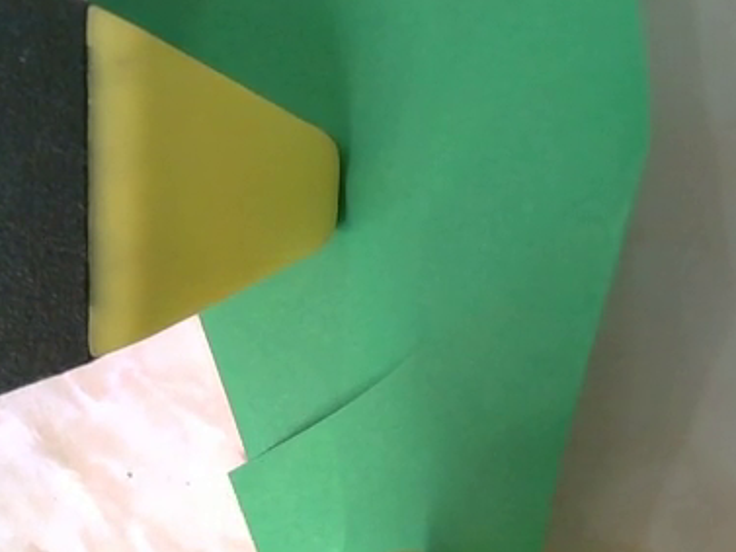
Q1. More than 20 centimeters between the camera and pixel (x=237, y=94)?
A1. no

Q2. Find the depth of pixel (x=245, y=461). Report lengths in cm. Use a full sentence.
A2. The camera is separated from pixel (x=245, y=461) by 13 centimeters.

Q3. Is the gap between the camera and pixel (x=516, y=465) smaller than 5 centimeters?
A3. no

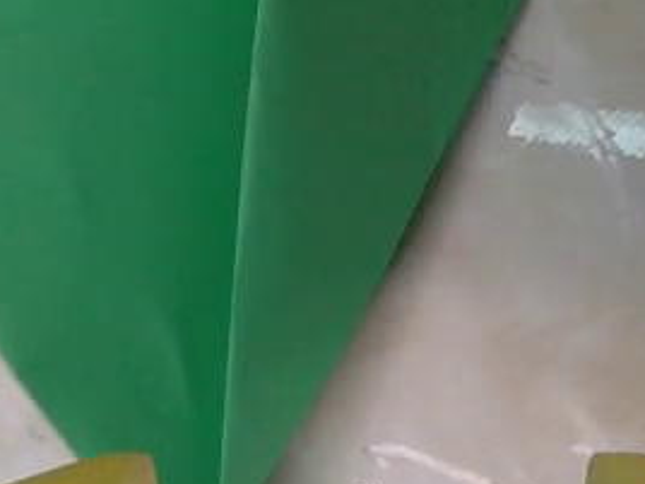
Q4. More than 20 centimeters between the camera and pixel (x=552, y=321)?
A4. no

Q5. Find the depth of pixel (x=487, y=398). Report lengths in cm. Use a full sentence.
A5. The camera is separated from pixel (x=487, y=398) by 15 centimeters.

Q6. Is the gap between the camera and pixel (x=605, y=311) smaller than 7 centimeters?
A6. no

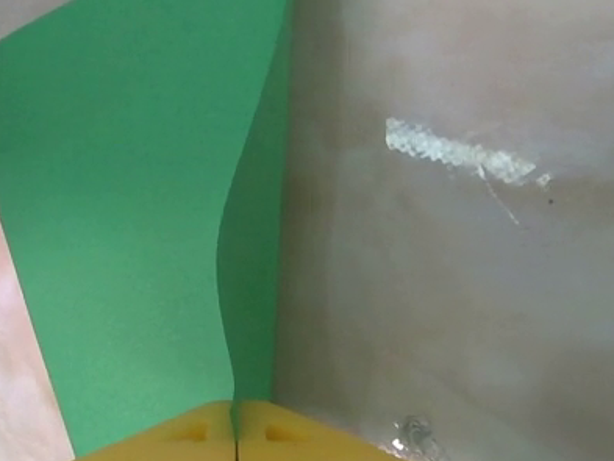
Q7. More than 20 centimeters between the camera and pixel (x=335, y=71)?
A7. no

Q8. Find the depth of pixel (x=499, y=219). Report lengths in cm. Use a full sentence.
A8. The camera is separated from pixel (x=499, y=219) by 10 centimeters.

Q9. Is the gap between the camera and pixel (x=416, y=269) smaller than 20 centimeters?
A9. yes

